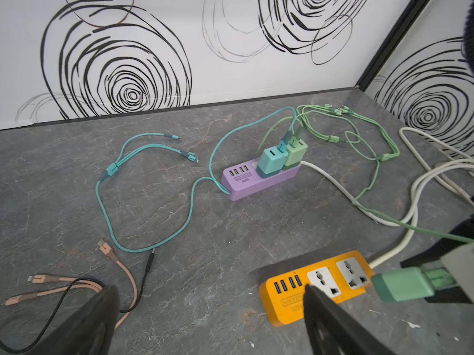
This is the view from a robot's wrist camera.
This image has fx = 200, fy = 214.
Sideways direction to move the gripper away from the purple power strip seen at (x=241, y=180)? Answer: left
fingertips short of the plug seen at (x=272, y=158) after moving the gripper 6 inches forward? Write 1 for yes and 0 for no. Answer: 1
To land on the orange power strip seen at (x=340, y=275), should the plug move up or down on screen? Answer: down
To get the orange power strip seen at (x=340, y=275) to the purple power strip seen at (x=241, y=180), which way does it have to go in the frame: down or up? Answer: up
